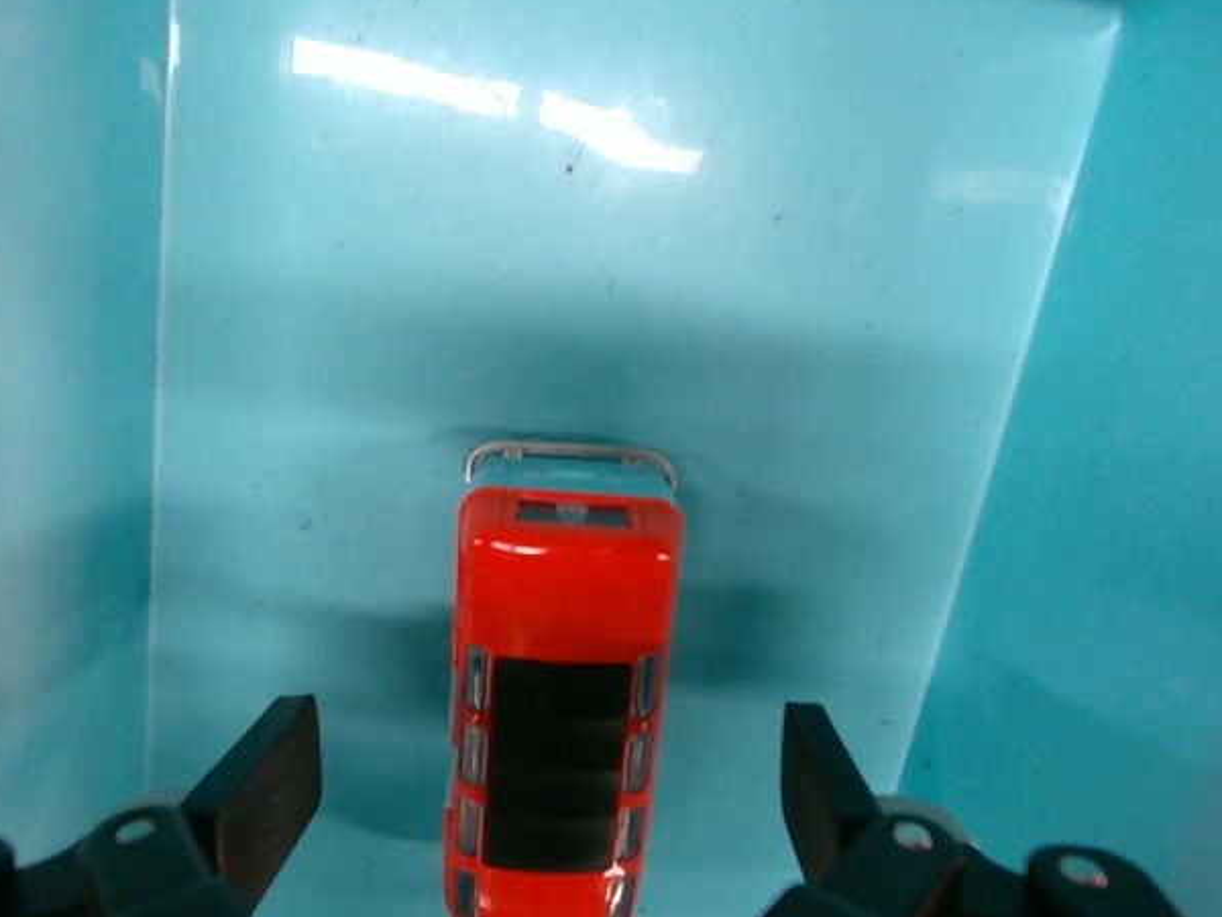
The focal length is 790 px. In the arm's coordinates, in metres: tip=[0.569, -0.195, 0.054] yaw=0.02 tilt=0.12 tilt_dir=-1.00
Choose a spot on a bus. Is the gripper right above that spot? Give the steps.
Bus: pixel (567, 636)
Spot straight below the gripper: (558, 722)
Offset right in the image ≈ 0.002 m
Offset up in the image ≈ 0.021 m
Image right, in the arm's axes = (cos(yaw), sin(yaw)) = (cos(0.02), sin(0.02)) = (1.000, 0.020)
Image up, in the arm's axes = (-sin(yaw), cos(yaw)) = (-0.020, 1.000)
Move = offset right × image right + offset up × image up = 0.002 × (1.000, 0.020) + 0.021 × (-0.020, 1.000) = (0.002, 0.021) m
Target = tip + move = (0.569, -0.195) + (0.002, 0.021) = (0.571, -0.174) m
Distance to move = √(0.002² + 0.021²) = 0.021 m
Lined up (within 0.02 m)? 0.021 ≥ 0.02, so no
